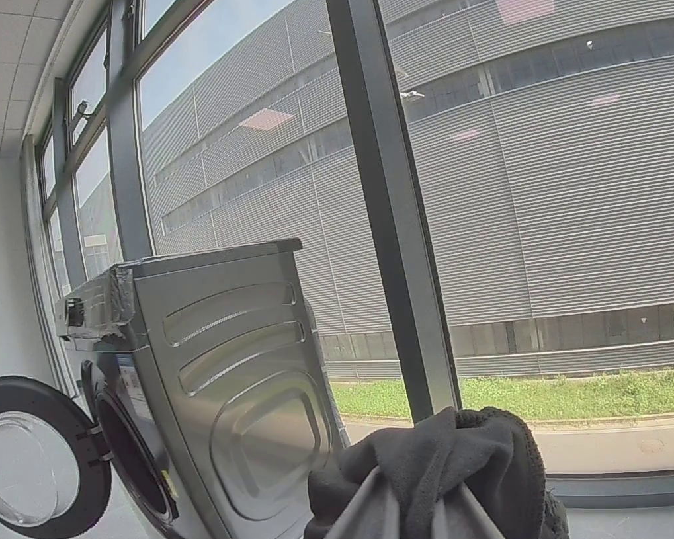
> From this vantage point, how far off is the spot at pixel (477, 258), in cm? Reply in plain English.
The spot at pixel (477, 258) lies at roughly 79.9 centimeters from the camera.
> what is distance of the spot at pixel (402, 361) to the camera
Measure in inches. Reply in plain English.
Relative to the camera, the spot at pixel (402, 361) sits at a depth of 31.9 inches.
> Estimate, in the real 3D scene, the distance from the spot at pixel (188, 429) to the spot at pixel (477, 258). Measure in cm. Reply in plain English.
distance from the spot at pixel (188, 429) to the spot at pixel (477, 258) is roughly 71.2 centimeters
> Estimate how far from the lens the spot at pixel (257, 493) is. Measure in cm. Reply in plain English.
From the viewpoint of this photo, the spot at pixel (257, 493) is 57.4 centimeters away.
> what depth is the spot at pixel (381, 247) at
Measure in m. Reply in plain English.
The camera sees the spot at pixel (381, 247) at a depth of 0.794 meters.
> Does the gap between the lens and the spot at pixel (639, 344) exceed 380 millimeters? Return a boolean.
True
